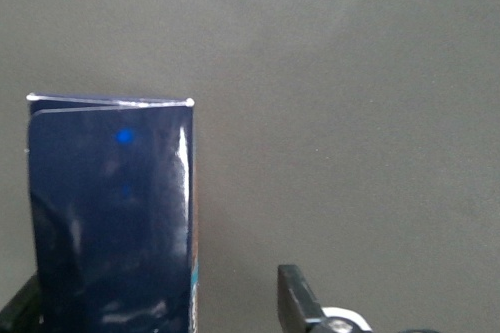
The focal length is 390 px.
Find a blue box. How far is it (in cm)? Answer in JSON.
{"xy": [112, 158], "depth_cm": 9.8}
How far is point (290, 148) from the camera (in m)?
0.209
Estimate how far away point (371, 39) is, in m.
0.205
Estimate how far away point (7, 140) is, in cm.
20.5
